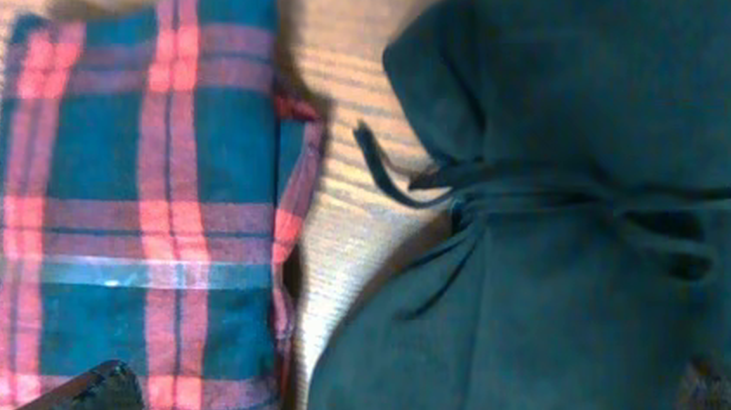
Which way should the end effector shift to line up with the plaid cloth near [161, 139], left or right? Left
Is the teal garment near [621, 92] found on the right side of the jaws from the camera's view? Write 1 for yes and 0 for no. 1
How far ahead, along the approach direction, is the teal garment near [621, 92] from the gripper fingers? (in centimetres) 16.5 centimetres
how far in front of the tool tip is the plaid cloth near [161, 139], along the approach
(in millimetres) 166 millimetres
